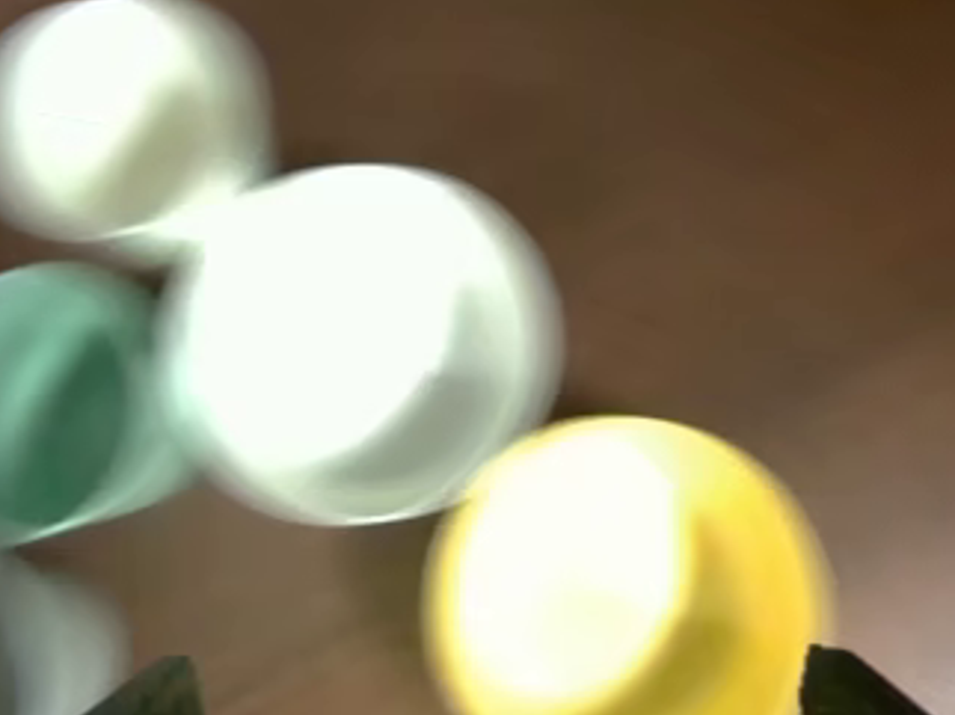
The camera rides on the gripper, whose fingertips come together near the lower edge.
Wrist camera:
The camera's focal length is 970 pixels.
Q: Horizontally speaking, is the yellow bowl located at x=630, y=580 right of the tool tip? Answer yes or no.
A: yes
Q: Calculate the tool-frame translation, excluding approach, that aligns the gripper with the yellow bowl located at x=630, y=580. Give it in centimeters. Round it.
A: right 5 centimeters / down 15 centimeters
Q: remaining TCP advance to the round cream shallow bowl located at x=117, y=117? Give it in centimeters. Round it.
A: 25 centimeters
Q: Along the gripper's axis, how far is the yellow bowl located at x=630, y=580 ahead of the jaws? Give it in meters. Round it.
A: 0.21 meters
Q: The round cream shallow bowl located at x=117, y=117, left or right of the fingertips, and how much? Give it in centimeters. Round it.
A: left 12 centimeters
